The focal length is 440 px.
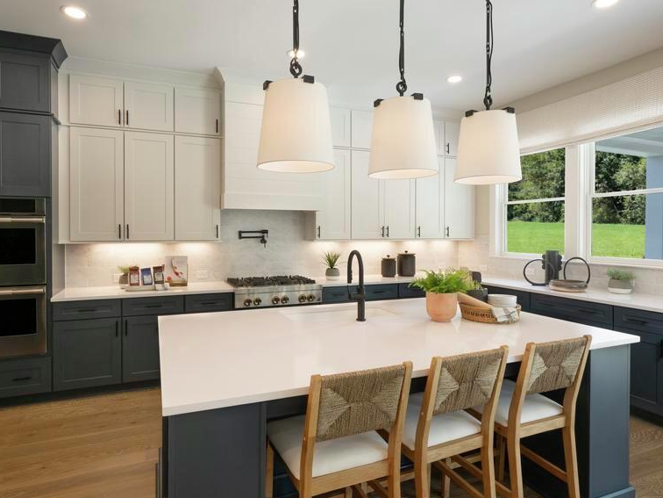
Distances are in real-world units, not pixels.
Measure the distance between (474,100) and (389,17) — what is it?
2.37 meters

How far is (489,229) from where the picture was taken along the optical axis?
5356 millimetres

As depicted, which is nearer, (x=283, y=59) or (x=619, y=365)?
(x=619, y=365)

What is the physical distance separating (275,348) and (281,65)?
2822 millimetres

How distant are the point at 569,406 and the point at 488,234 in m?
3.63

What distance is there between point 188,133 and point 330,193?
1581mm

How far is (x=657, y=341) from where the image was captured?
124 inches

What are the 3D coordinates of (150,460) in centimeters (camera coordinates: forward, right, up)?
(260, -109, -127)

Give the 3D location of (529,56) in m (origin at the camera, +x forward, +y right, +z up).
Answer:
(3.69, 1.65, 1.62)

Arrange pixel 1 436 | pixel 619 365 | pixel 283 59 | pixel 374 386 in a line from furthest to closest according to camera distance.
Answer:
pixel 283 59
pixel 1 436
pixel 619 365
pixel 374 386

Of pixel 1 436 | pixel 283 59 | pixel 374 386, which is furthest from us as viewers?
pixel 283 59

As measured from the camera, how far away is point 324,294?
4.45 metres

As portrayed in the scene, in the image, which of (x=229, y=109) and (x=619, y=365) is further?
(x=229, y=109)

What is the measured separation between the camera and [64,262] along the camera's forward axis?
12.7ft

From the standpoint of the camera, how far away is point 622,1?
2.82 m

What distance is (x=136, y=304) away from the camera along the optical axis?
12.0ft

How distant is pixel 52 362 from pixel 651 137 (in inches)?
207

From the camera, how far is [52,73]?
3324 millimetres

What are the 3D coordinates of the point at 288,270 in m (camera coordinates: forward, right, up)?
(4.84, -0.50, -0.23)

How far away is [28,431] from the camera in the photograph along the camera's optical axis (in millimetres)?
2933

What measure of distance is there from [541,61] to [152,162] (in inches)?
139

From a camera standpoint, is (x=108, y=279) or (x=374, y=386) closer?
(x=374, y=386)

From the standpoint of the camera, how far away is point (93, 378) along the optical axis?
3.52 meters
